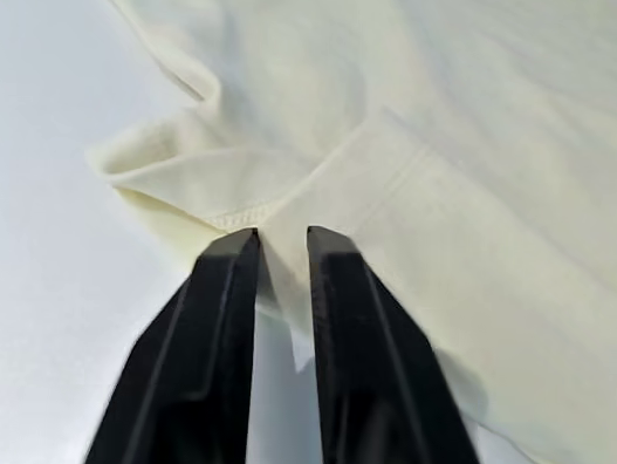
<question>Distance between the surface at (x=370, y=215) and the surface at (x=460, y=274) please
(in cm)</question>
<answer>roughly 3.4 cm</answer>
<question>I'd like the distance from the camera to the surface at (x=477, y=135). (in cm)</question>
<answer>roughly 15.4 cm</answer>
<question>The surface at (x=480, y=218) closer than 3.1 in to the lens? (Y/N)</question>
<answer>N</answer>
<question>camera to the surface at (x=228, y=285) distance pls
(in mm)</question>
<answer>roughly 68 mm</answer>
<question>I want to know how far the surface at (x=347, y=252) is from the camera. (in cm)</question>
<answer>roughly 7.7 cm</answer>
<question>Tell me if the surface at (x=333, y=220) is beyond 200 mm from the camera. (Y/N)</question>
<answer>N</answer>
